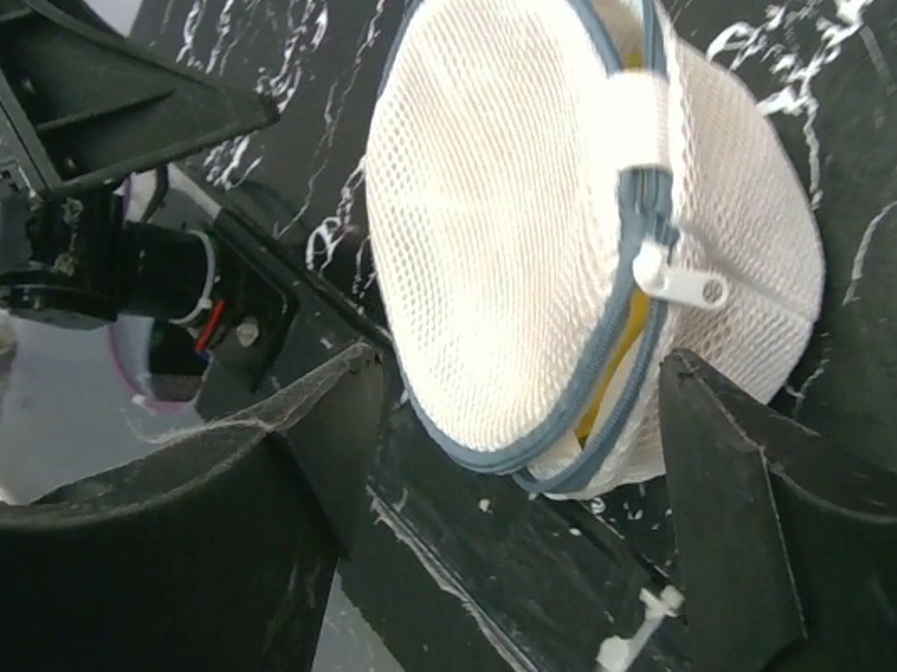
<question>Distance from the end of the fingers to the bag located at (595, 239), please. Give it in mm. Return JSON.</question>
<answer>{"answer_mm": 39}</answer>
